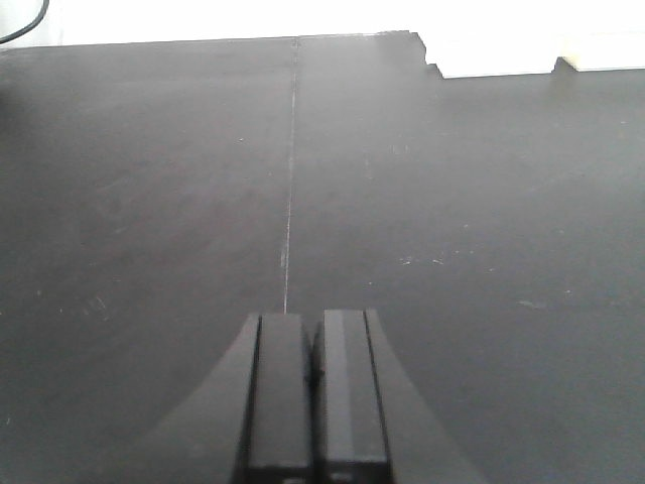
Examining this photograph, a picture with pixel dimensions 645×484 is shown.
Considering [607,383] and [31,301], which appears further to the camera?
[31,301]

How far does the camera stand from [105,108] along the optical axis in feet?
1.903

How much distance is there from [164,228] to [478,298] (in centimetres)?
23.2

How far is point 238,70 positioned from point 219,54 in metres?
0.076

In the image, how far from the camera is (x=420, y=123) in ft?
1.670

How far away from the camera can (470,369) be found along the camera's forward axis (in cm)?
26.8

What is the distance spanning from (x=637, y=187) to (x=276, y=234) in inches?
11.37

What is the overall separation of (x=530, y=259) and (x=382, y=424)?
291 millimetres

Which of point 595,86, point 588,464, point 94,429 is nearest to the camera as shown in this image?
point 588,464

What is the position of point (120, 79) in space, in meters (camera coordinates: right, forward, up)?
(-0.249, 0.654, 0.186)

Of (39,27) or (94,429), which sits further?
(39,27)

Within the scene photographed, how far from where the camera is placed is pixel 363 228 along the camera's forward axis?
371 millimetres

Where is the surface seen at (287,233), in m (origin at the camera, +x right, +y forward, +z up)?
(-0.017, 0.371, -0.009)

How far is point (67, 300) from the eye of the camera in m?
0.324

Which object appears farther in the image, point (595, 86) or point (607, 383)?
point (595, 86)

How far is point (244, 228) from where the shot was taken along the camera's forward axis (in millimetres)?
378

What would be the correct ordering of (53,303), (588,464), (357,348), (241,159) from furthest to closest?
(241,159) > (53,303) > (588,464) > (357,348)

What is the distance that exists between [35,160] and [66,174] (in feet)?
0.165

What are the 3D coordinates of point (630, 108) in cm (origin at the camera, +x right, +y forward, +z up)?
(32.8, 51.4, 11.6)

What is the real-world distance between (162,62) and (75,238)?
0.405 meters

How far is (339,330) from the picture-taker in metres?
0.103

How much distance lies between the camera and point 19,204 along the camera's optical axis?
42.0 cm

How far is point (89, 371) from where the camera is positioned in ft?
0.909
